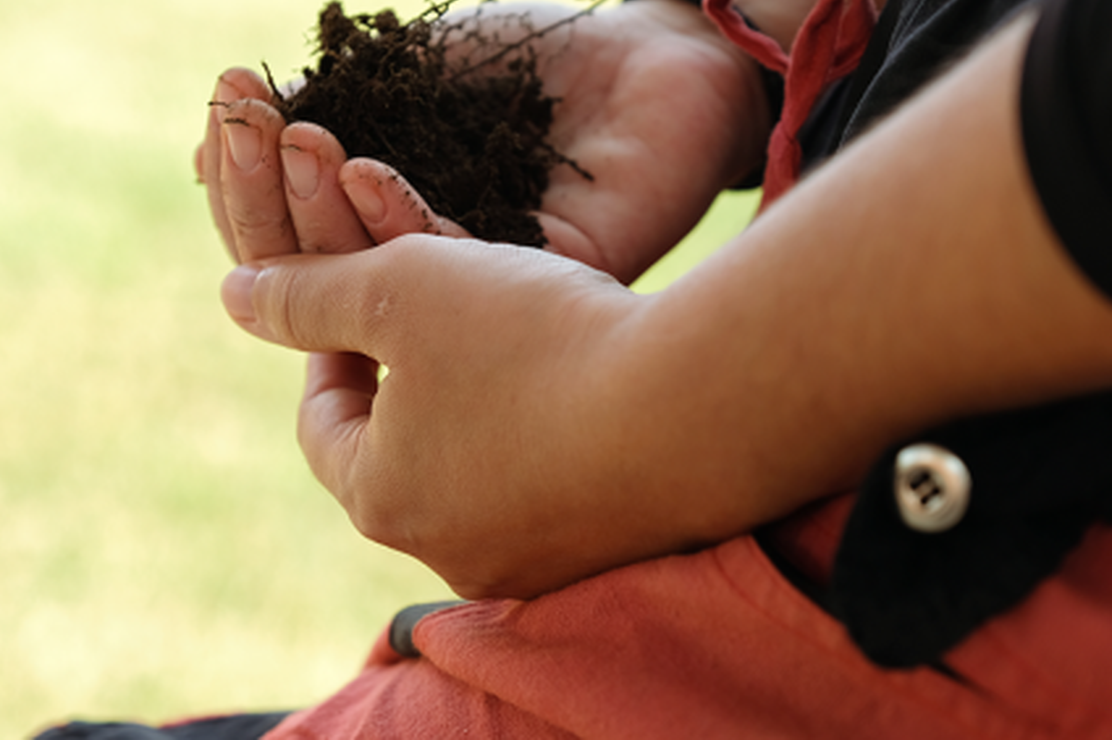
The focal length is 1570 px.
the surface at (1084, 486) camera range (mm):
294
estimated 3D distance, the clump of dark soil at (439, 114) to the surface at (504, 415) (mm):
133
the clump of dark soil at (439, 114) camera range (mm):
449
